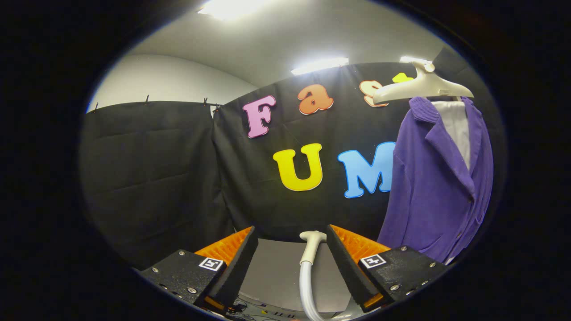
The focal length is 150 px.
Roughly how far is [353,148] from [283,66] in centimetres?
244.3

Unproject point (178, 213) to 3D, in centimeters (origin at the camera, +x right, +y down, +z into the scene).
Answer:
(-74.0, 36.1, 71.2)

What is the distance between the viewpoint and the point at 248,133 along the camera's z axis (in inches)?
38.32

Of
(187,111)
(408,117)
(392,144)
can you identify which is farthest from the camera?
(187,111)

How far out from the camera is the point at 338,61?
185.2 centimetres

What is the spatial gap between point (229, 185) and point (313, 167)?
62.1cm

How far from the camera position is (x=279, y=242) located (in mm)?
468

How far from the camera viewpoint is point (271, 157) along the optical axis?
0.957 m

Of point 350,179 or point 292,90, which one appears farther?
point 292,90

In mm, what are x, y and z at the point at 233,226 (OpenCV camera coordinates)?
(-433, 537, 990)

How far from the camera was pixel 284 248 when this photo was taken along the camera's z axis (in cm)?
43.0

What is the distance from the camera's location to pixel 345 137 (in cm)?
77.5

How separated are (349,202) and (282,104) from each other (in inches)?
32.85

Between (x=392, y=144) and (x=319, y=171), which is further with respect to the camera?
(x=319, y=171)

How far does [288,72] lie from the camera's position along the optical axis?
2.349 metres

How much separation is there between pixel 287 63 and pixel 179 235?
3.050 metres

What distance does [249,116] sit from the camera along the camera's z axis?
96.0 centimetres

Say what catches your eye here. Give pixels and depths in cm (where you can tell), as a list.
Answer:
- white inner garment [457,129]
- square black-and-white marker tag [210,263]
- purple jacket [435,178]
- matching tag [373,261]: 6.0 cm
- garment steamer [312,243]: 38.0 cm
- pale hanger [421,89]
